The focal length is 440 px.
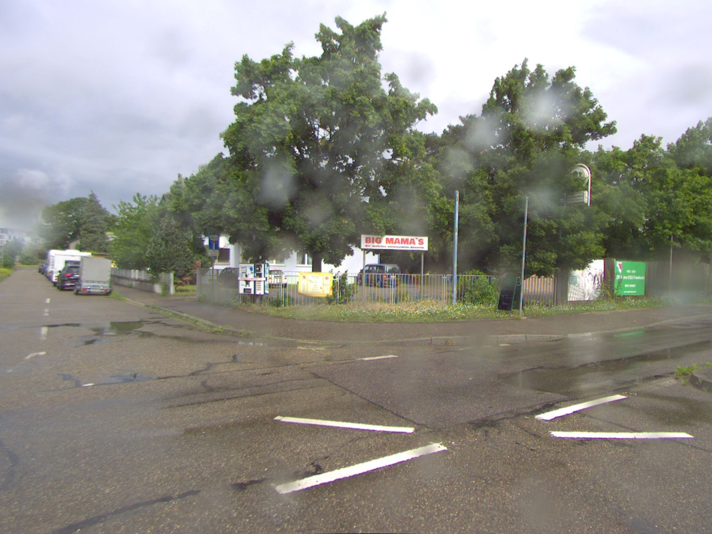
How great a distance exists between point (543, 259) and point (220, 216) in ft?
37.4

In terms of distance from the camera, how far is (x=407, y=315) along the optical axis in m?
12.2

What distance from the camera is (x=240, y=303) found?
618 inches

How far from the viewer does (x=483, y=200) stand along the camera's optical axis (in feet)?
54.5

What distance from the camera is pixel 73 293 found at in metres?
24.2

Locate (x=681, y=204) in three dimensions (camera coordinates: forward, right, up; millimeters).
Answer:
(18871, 14362, 2649)

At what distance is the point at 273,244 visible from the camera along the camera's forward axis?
15.0 metres

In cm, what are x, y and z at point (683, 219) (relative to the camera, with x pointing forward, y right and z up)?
(1994, 1528, 212)

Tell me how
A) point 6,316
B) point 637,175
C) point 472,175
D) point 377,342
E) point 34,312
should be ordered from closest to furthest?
point 377,342 → point 6,316 → point 34,312 → point 472,175 → point 637,175

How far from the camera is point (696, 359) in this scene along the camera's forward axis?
5.97 meters

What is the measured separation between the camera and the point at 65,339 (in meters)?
9.52

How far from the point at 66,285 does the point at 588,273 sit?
97.3 ft

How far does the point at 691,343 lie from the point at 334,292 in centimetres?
1101

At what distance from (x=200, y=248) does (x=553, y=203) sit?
1366cm

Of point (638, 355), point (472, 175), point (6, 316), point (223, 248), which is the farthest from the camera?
point (223, 248)

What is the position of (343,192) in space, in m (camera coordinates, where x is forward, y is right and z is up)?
(15.46, -0.44, 2.50)

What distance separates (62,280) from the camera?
91.1 ft

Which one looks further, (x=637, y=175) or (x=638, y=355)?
(x=637, y=175)

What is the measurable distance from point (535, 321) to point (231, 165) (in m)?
11.1

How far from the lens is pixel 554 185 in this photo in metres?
15.8

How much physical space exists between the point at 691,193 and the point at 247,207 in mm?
20479

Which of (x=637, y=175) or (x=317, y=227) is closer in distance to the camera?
(x=317, y=227)

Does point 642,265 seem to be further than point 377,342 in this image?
Yes
